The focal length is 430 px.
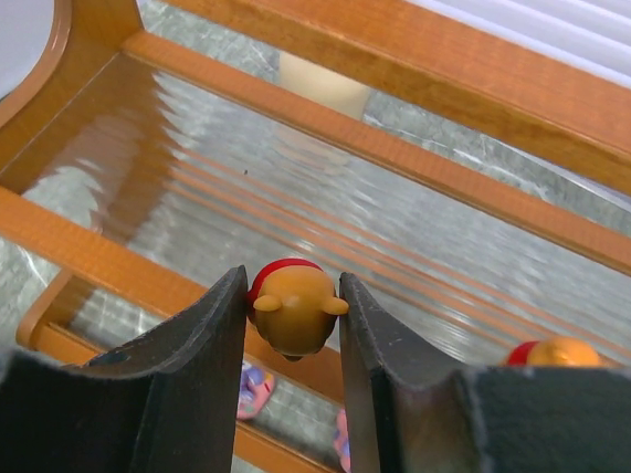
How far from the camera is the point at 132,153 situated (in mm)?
304

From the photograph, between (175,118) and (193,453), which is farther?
(175,118)

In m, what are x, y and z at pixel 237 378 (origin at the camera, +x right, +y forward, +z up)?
(-0.022, 0.121, -0.040)

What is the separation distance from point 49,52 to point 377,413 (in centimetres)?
24.2

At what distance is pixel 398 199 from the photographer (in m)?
0.416

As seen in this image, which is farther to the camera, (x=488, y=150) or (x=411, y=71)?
(x=488, y=150)

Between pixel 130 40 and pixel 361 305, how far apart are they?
0.760ft

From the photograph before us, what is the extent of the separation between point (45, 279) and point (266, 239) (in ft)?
0.599

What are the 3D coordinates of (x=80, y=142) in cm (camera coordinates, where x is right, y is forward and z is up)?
(-13.9, 25.2, 5.6)

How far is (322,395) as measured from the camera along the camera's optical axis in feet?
0.604

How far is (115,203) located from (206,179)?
9.3 centimetres

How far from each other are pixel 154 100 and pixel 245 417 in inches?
8.79

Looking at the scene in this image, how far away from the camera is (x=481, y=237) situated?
407 mm

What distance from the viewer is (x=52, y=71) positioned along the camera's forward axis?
0.708 feet

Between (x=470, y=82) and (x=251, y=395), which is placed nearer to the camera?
(x=470, y=82)

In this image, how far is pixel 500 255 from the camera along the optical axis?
0.400 meters

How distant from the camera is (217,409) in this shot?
0.318ft

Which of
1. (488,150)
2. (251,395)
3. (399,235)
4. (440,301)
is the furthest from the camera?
(488,150)

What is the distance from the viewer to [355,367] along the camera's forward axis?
3.67 inches

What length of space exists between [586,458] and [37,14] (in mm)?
527

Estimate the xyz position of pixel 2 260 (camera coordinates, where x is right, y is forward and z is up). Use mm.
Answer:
(-257, 351, -20)

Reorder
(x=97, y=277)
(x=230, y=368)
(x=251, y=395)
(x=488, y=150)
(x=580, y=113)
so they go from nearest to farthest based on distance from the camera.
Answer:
(x=580, y=113) → (x=230, y=368) → (x=97, y=277) → (x=251, y=395) → (x=488, y=150)

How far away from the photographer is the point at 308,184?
41.1 centimetres
